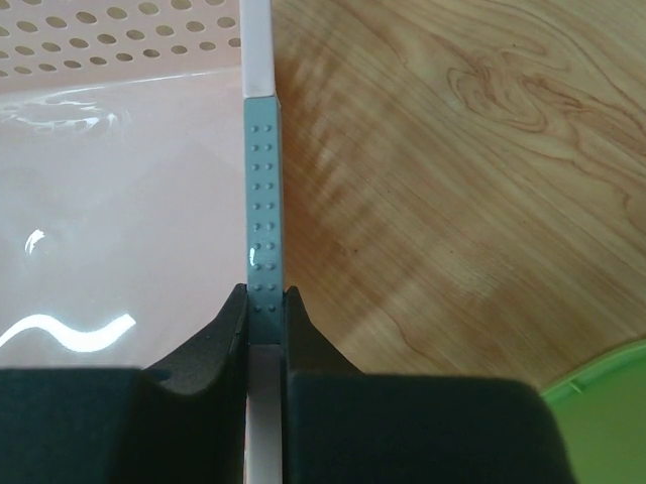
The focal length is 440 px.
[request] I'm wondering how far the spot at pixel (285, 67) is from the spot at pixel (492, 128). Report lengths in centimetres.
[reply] 10.5
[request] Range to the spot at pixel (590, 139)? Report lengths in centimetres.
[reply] 17.8
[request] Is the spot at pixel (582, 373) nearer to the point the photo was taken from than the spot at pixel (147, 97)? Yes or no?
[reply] Yes.
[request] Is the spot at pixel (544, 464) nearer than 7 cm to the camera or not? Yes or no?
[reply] Yes.
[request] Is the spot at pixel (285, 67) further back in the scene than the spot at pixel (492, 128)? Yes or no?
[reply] Yes.
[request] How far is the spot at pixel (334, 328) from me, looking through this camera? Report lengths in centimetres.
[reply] 24.2
